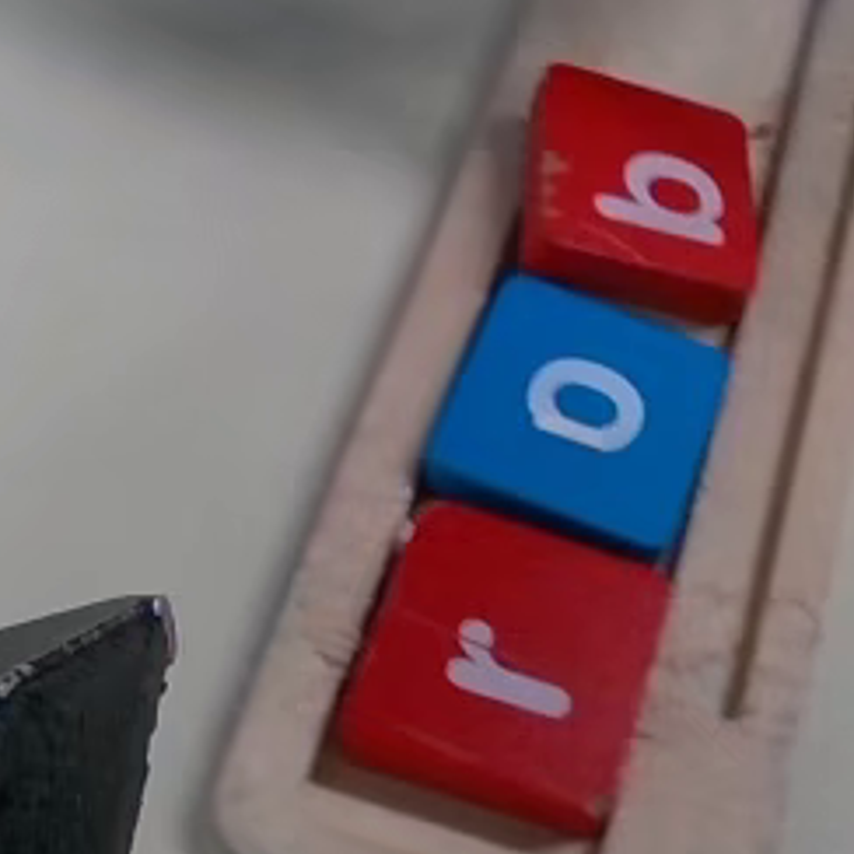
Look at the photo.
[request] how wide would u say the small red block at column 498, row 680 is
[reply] ~3.0 cm
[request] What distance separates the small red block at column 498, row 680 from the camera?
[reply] ~15.0 cm
